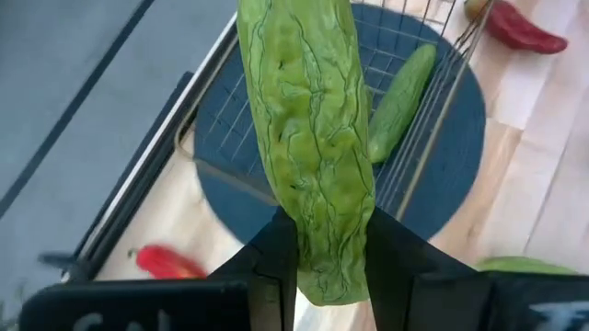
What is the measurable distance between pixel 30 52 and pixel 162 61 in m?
0.964

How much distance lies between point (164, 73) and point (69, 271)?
4.634 feet

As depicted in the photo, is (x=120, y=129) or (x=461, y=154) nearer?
(x=461, y=154)

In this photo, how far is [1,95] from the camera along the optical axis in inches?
69.95

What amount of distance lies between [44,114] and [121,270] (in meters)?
1.800

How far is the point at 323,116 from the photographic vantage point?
84 mm

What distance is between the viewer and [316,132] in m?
0.084

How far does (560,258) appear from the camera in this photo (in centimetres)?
30.8

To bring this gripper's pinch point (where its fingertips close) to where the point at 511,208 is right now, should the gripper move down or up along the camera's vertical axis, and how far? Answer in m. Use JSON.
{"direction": "down", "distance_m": 0.025}

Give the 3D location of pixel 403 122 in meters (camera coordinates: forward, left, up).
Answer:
(0.348, -0.124, 0.054)

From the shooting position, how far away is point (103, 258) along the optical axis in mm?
404

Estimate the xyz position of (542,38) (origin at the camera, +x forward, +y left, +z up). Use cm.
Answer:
(34.7, -28.9, 15.4)

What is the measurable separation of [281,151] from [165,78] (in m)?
1.691

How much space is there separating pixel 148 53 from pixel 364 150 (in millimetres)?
1870

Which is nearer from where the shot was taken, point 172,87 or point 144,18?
point 172,87

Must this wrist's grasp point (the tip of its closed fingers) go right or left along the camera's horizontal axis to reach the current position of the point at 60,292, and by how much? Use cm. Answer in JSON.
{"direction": "left", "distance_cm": 3.9}

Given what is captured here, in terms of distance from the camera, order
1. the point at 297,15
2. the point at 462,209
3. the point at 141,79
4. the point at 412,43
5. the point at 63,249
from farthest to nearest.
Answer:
1. the point at 141,79
2. the point at 63,249
3. the point at 412,43
4. the point at 462,209
5. the point at 297,15

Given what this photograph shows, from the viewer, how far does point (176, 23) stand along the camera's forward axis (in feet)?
5.433

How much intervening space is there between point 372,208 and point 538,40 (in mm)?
401

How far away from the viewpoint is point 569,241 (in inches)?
12.26

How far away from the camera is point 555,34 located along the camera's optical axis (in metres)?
0.376

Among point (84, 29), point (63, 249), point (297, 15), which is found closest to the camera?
point (297, 15)

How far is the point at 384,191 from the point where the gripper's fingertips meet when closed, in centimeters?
26.8

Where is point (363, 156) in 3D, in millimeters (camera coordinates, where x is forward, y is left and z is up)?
(88, -20, 4)

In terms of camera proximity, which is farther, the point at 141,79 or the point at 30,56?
the point at 30,56

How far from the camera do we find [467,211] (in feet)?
1.110

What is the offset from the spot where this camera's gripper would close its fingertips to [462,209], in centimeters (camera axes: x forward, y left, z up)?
(23.1, -18.0, -2.7)
